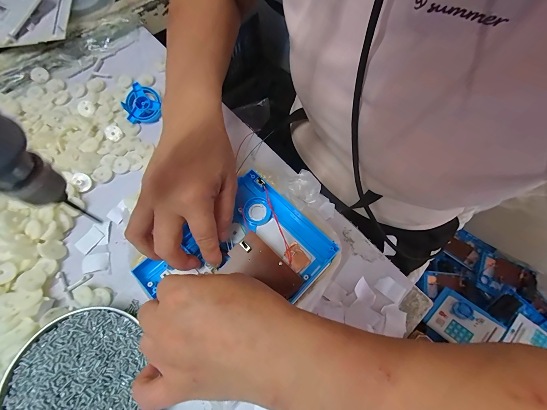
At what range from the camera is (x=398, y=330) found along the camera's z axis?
10.37 inches

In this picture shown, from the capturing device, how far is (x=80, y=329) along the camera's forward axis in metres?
0.233

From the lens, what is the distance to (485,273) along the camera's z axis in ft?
2.587

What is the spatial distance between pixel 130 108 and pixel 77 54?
0.164m

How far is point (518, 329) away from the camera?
661 millimetres

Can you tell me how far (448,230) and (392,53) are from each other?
1.029 feet

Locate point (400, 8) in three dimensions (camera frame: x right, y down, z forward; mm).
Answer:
(89, -138, 175)

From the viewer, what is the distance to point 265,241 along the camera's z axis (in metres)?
0.271

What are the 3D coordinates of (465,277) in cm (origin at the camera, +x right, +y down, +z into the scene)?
(60.0, 22.6, 77.8)

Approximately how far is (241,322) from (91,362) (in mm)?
183

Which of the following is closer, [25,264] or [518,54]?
[518,54]

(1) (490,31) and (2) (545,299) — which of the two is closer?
(1) (490,31)

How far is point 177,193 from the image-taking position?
0.196 metres

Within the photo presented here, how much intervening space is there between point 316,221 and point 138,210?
17.3 cm

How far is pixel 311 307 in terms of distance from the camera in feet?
0.808

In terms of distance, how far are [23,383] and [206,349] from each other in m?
0.211

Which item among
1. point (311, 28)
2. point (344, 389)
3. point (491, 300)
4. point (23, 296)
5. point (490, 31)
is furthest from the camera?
point (491, 300)

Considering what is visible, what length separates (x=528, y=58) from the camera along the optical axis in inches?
5.42

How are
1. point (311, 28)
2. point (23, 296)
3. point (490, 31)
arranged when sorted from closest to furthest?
point (490, 31) < point (311, 28) < point (23, 296)

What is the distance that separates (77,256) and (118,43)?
351mm

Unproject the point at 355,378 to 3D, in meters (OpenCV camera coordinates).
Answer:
(0.043, 0.090, 0.128)

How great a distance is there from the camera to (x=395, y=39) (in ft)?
0.610

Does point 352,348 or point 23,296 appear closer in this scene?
point 352,348
